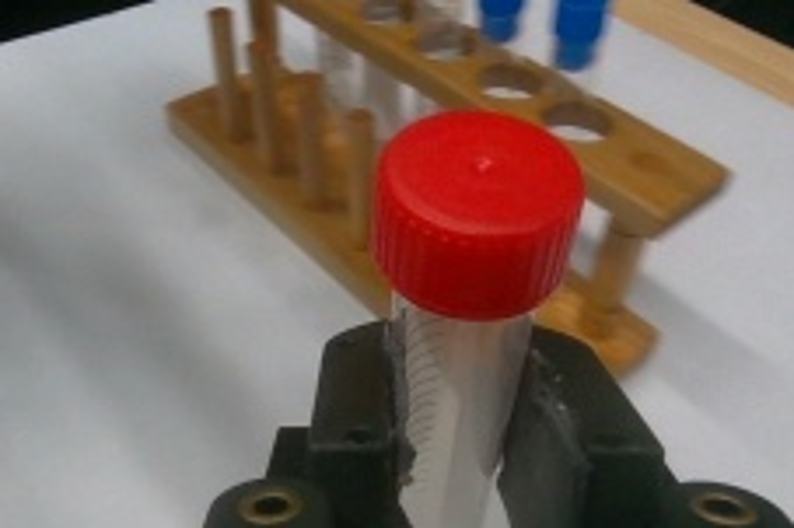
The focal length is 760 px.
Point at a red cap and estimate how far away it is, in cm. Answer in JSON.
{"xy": [477, 208], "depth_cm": 5.9}
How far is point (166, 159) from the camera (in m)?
0.36
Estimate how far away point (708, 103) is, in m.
0.40
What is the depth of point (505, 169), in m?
0.06
